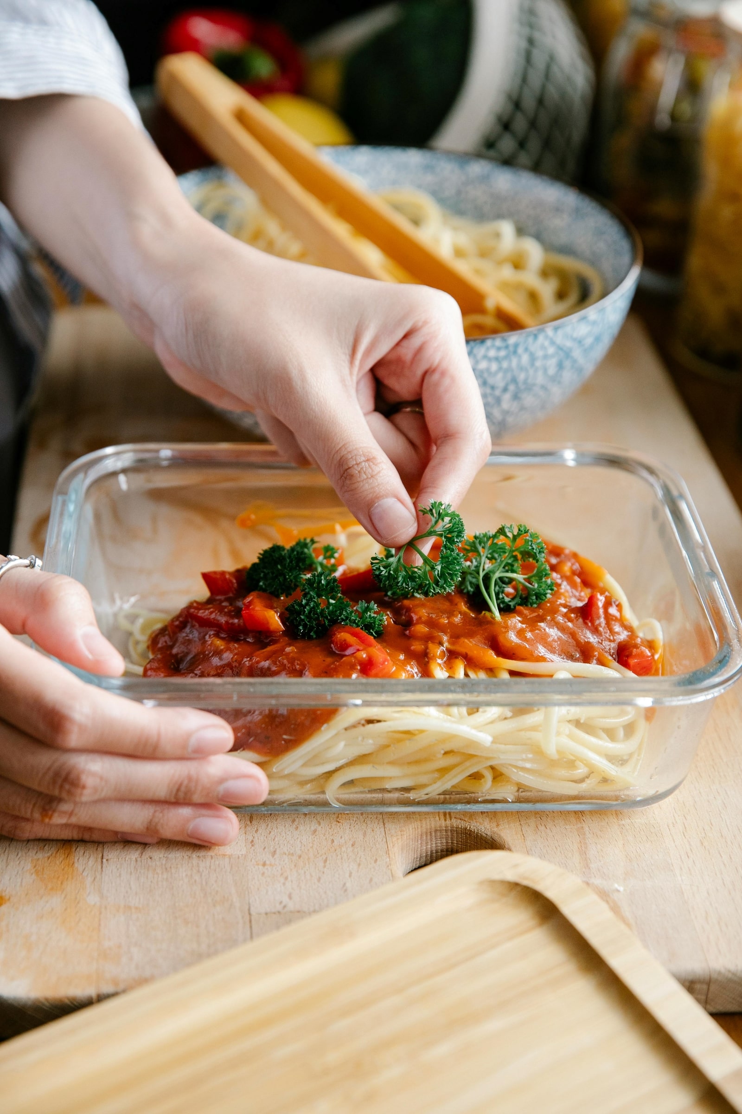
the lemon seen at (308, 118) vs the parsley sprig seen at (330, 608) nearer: The parsley sprig
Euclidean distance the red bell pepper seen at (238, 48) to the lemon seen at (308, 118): 7.3 centimeters
